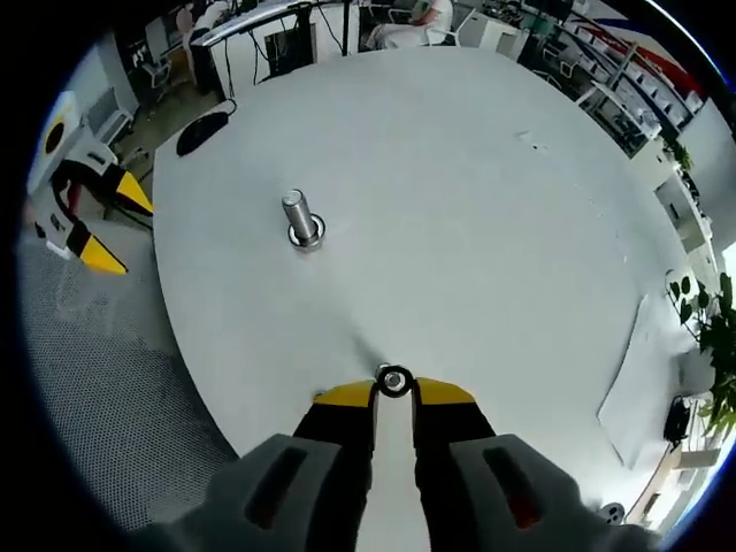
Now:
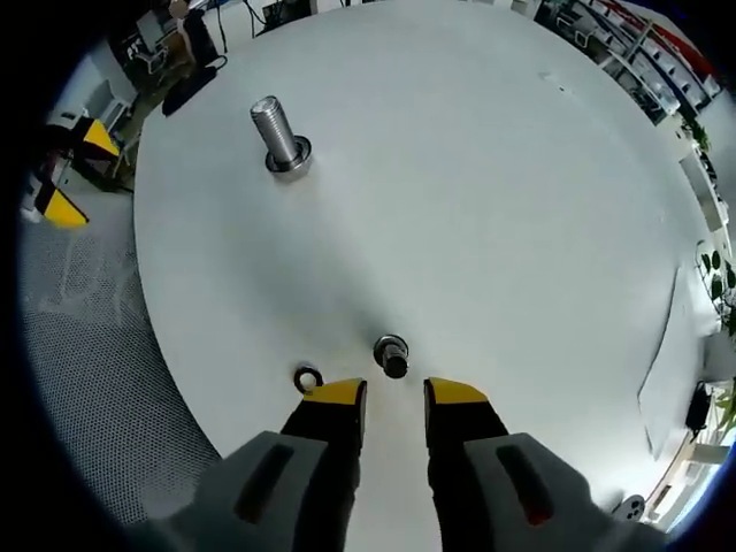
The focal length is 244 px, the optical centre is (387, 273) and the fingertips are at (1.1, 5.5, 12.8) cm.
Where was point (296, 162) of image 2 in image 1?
[313, 239]
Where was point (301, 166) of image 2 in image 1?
[318, 242]
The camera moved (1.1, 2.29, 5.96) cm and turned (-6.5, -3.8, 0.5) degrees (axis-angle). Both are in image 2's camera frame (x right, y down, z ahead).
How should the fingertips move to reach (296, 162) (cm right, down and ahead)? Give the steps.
Match in image 1: (313, 239)
Lens distortion: too large to triangulate
Estimated depth ≈ 15.1 cm
Right of the camera ≈ -6.5 cm
Down from the camera ≈ -7.9 cm
From the fingertips = (right, down, depth) - fingertips = (-6.5, -7.9, 15.1) - (1.1, 5.5, 12.8) = (-7.6, -13.4, 2.3) cm
Between the fingers? no
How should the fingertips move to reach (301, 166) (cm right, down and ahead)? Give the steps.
Match in image 1: (318, 242)
Lens distortion: too large to triangulate
Estimated depth ≈ 15.3 cm
Right of the camera ≈ -6.1 cm
Down from the camera ≈ -7.6 cm
From the fingertips = (right, down, depth) - fingertips = (-6.1, -7.6, 15.3) - (1.1, 5.5, 12.8) = (-7.2, -13.1, 2.5) cm
Between the fingers? no
